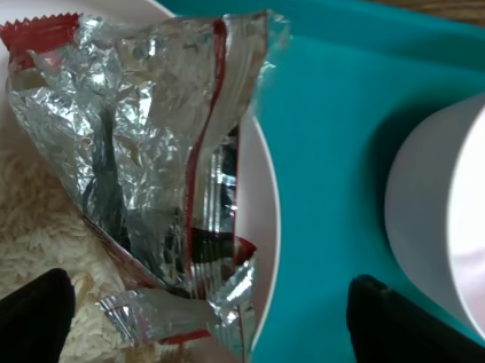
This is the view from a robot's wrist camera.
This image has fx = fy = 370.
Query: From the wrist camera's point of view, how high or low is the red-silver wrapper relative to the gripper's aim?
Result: up 41mm
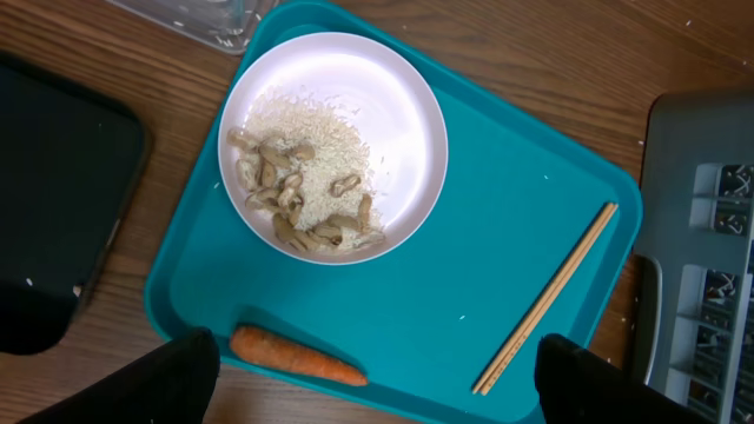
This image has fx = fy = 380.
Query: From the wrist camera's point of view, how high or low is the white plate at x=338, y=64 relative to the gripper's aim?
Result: up 44mm
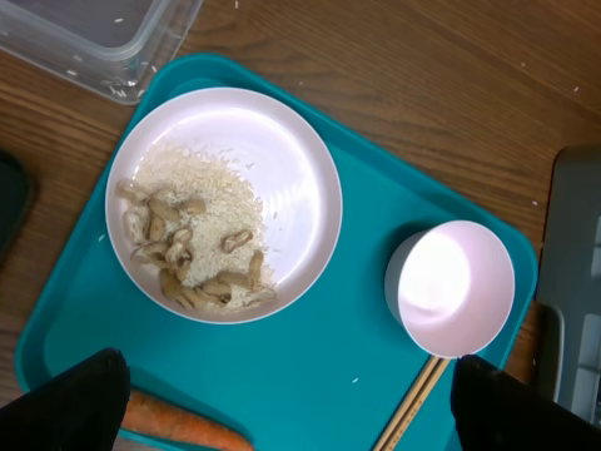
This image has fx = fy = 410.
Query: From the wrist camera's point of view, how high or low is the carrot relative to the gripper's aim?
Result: down 193mm
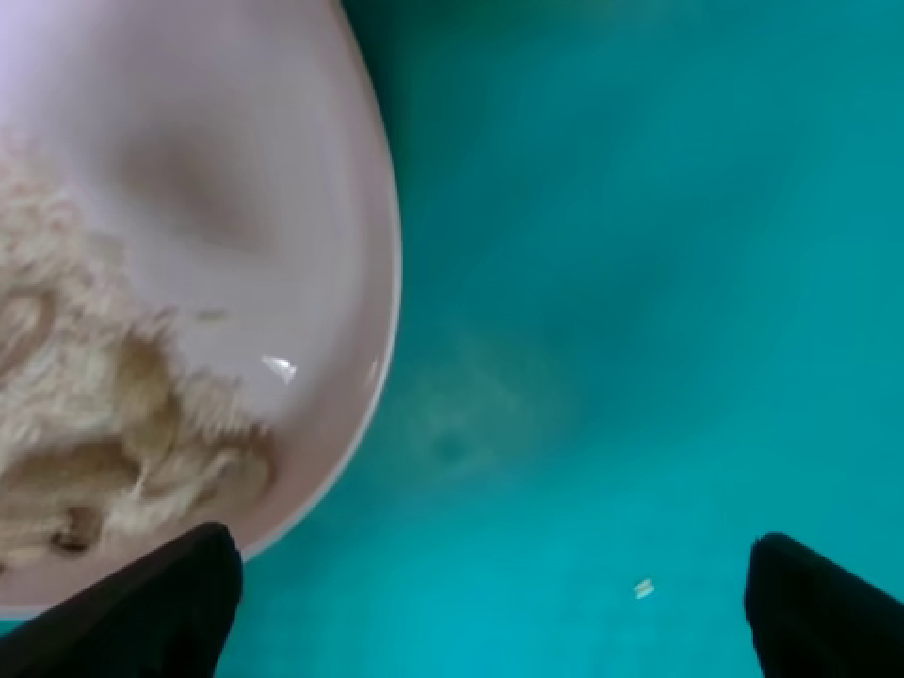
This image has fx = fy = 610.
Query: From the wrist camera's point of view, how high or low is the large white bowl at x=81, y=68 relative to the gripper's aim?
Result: up 68mm
